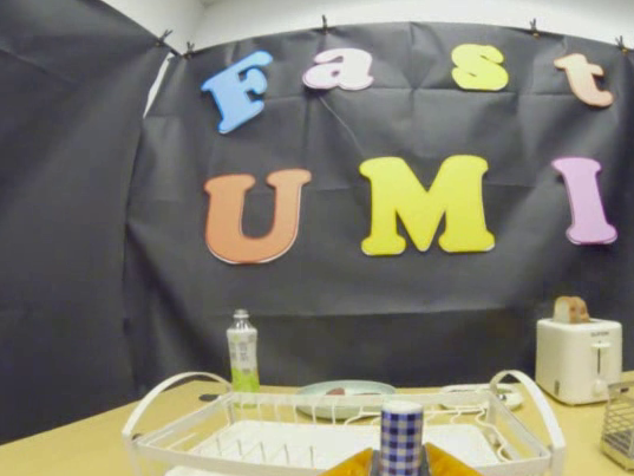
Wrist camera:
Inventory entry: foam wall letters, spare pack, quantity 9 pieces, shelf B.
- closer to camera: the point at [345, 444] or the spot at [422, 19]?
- The point at [345, 444].
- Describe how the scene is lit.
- The scene is brightly and fairly evenly lit, as if by indoor lighting.
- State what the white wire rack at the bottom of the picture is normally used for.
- It is used to hold washed dishes while they drain and dry.
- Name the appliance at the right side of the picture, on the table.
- A white toaster
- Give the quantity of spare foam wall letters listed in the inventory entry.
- 9 pieces
